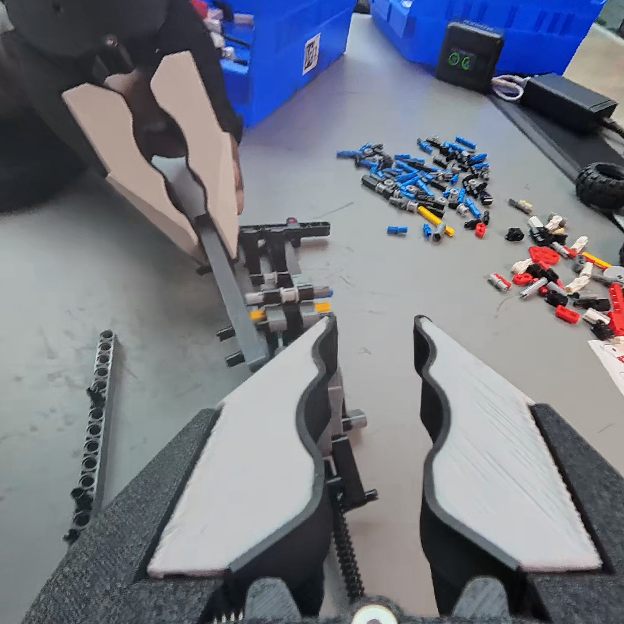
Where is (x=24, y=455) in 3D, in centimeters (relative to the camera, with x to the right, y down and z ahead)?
(-12.2, 6.5, 19.8)

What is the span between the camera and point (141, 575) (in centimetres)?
6.2

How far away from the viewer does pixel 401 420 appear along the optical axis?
0.213m

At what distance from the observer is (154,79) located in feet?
0.789

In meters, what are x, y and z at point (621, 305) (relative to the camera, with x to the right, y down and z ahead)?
(0.229, -0.004, 0.275)

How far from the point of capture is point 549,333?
0.262 meters

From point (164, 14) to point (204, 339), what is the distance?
0.526 ft

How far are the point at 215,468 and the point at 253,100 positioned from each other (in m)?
0.384

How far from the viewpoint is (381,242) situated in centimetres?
32.2

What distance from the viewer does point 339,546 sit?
161 millimetres

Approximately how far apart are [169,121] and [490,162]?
0.318 m

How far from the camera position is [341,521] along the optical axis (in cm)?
16.7

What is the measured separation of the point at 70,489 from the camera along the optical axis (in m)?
0.187

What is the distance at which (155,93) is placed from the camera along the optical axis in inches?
9.46

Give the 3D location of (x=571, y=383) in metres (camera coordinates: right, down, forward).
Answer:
(0.164, 0.046, 0.233)
